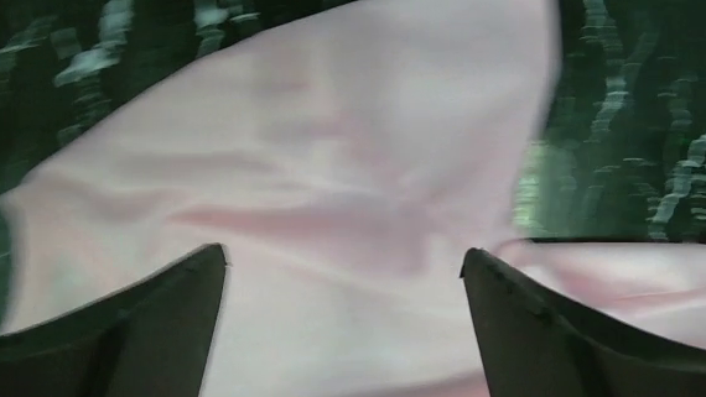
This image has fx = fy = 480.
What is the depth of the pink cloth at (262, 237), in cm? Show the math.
Physical span ≈ 25.6 cm
Endpoints: (13, 277), (513, 198)
Apparent span = sqrt((513 - 13)^2 + (277 - 198)^2) = 506 px
Distance from the camera = focal length * physical span / apparent span = 480 * 25.6 / 506 = 24.3 cm
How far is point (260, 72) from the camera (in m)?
0.222
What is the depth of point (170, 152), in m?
0.227
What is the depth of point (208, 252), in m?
0.134
